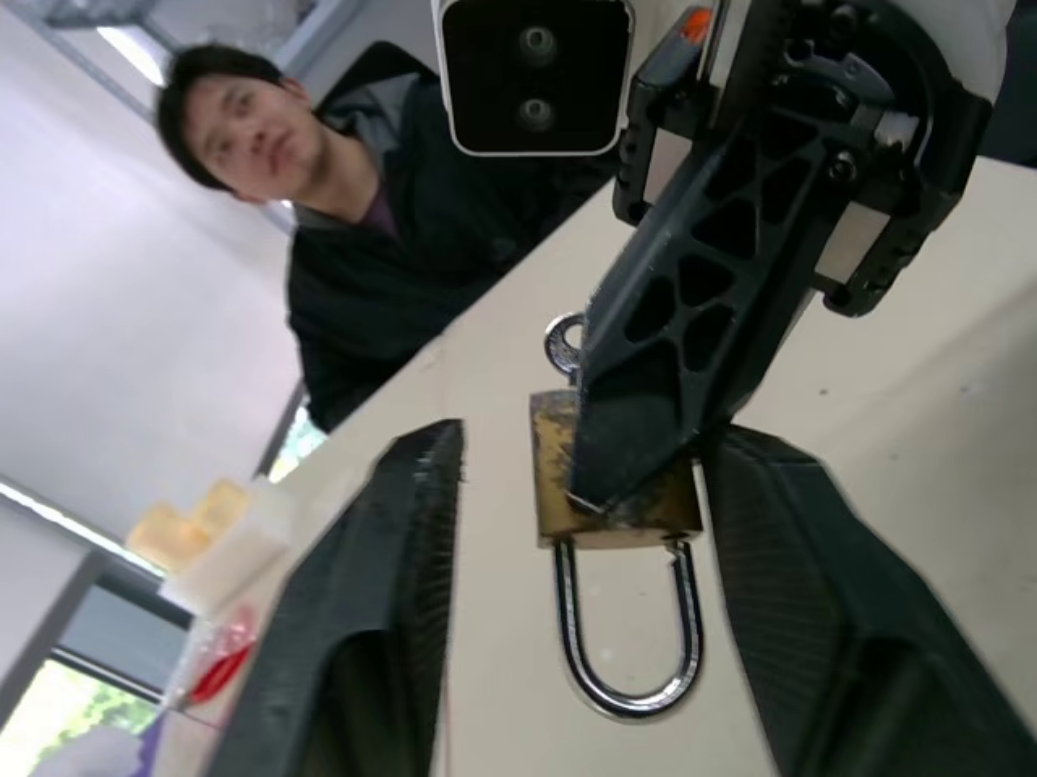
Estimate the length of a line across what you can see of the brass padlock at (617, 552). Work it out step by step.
Physical span ≈ 2.1 cm
Edge pixels: (555, 558), (689, 547)
Apparent span = √((689 - 555)² + (558 - 547)²) = 134 px
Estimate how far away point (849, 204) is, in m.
0.11
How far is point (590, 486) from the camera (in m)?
0.09
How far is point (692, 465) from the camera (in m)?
0.09
